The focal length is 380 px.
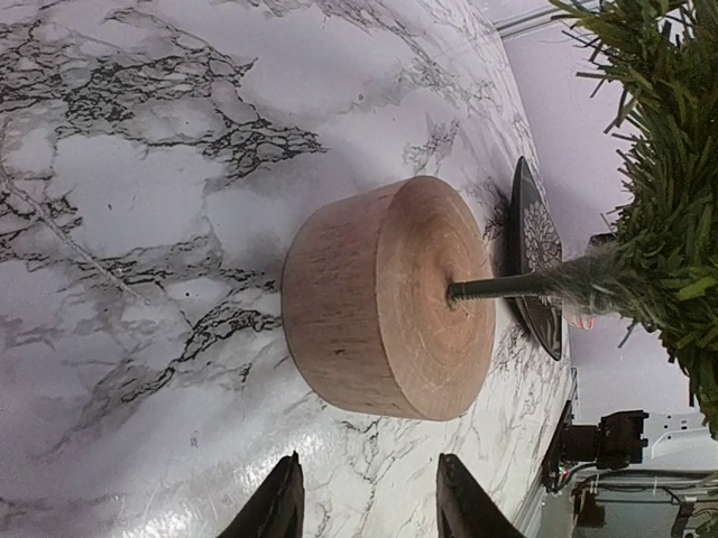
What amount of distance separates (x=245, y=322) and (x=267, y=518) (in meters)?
0.084

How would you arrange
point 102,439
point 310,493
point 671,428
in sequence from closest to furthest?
point 102,439 < point 310,493 < point 671,428

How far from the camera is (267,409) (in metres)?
0.139

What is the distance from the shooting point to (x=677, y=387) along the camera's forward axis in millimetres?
574

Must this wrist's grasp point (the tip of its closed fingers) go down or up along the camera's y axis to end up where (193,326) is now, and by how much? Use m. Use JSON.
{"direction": "up", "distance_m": 0.036}

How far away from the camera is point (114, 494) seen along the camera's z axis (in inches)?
3.43

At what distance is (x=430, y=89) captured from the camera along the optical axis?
291 millimetres

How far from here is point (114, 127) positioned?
102 mm

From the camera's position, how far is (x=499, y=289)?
0.147m

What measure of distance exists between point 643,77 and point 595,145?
0.673m

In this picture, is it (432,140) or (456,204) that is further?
(432,140)

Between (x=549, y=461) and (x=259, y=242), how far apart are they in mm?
520

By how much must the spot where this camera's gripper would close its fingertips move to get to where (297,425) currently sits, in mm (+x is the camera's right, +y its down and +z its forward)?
(-30, 9, 56)

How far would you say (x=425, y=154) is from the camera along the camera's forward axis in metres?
0.265

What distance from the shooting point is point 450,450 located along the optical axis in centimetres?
24.5

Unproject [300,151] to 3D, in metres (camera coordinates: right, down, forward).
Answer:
(-0.031, -0.058, 0.169)

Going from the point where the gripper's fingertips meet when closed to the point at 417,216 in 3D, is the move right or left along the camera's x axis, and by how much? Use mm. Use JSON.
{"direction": "right", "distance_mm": 19}

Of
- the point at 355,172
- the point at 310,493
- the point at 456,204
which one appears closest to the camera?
the point at 310,493

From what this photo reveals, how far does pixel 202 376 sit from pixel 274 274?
51mm

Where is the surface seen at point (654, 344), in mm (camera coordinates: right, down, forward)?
(577, 136, 598)

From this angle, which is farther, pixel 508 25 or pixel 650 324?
pixel 508 25

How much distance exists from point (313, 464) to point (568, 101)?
2.484 ft

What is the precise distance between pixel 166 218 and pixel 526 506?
49.0cm

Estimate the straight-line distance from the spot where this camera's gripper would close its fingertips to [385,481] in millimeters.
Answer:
112

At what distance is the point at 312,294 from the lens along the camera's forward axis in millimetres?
140

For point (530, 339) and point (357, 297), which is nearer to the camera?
point (357, 297)

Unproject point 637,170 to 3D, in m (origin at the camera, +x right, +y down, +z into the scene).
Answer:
(0.094, -0.037, 0.104)
